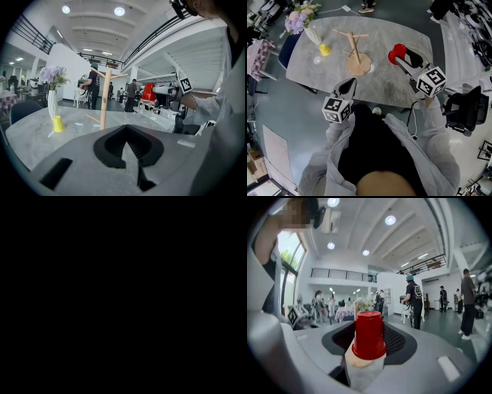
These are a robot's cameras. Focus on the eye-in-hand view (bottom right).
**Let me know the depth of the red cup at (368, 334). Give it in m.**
Looks like 0.085 m.

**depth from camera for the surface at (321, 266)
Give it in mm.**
Somewhere near 3886 mm.

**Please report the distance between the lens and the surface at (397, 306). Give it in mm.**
Somewhere near 3639 mm.

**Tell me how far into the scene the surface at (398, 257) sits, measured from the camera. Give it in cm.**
Looks like 579.5 cm.

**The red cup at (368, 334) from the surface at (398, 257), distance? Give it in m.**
Approximately 7.918 m.

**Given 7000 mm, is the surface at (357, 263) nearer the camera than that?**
Yes.

